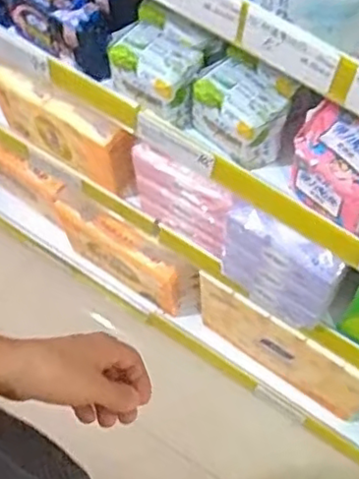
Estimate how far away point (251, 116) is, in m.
0.699
